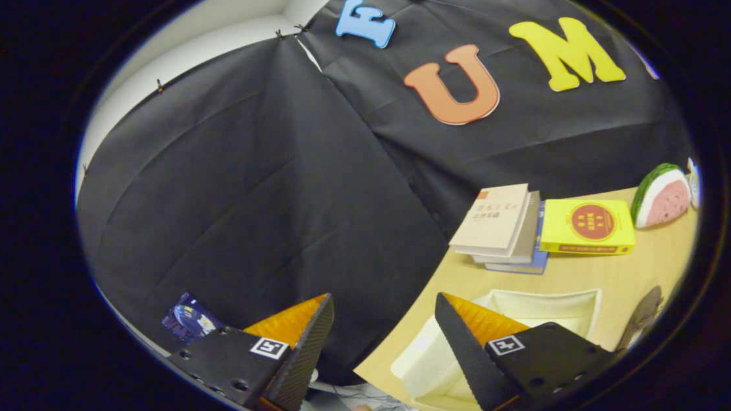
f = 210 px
less depth (the cream storage box at pixel x=540, y=306 vs the surface at x=378, y=317): The cream storage box at pixel x=540, y=306.
estimated 3D distance, the surface at x=295, y=216 to the cream storage box at pixel x=540, y=306: 86 cm.
nearer to lens (the surface at x=230, y=269 / the surface at x=357, y=340): The surface at x=230, y=269.
